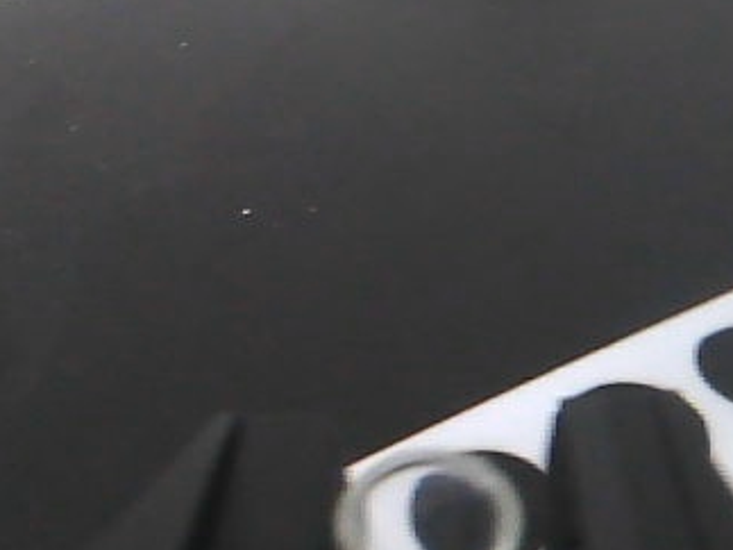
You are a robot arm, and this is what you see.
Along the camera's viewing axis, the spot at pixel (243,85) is 49.8 centimeters out.
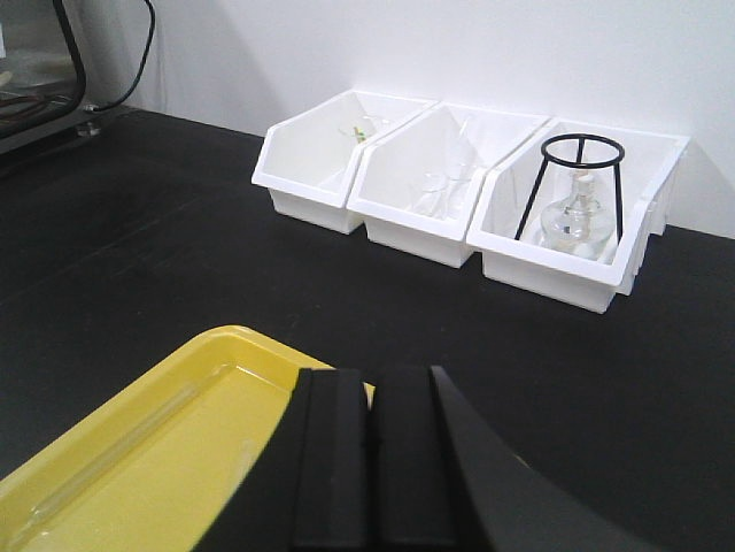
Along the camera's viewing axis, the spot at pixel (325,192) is 69.5 centimeters out.
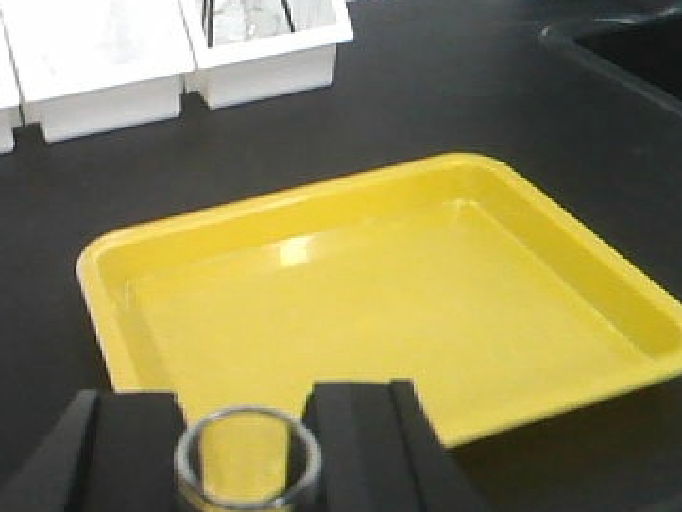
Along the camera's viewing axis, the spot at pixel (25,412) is 54.7 centimeters out.
